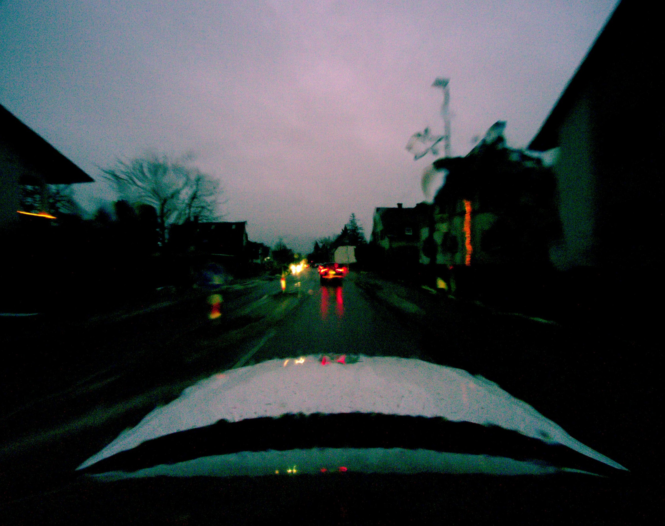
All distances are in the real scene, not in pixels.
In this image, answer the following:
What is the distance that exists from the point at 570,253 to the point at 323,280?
45.4 ft

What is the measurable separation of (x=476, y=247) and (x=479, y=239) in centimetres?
59

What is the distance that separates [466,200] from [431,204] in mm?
5604

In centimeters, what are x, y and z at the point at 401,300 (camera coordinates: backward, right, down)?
(-971, 250, 151)

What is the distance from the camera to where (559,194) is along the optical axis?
33.4ft

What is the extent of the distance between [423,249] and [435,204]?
472cm

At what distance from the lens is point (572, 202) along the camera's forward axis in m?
9.65

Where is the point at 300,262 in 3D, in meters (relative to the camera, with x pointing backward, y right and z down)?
(-12.11, -1.80, 0.05)

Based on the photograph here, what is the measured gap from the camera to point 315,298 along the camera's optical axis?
11036mm

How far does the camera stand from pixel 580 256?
30.8 ft

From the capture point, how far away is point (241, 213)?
18.7ft

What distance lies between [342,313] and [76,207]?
32.1 m

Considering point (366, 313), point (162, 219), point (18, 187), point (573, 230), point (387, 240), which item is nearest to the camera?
point (366, 313)

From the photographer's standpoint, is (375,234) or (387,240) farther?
(375,234)

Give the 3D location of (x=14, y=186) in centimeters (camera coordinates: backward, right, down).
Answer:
(-1237, -1605, -367)

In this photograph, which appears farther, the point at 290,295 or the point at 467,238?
the point at 467,238

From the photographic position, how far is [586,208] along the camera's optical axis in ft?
30.1

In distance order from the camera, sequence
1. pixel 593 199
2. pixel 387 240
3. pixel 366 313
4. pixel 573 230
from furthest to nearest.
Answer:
pixel 387 240, pixel 573 230, pixel 593 199, pixel 366 313

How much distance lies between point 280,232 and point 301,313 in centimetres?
544

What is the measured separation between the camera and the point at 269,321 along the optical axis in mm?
6285

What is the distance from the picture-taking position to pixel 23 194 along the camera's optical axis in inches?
501

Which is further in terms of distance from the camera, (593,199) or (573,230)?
(573,230)

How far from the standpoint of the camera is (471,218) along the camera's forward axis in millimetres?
16973
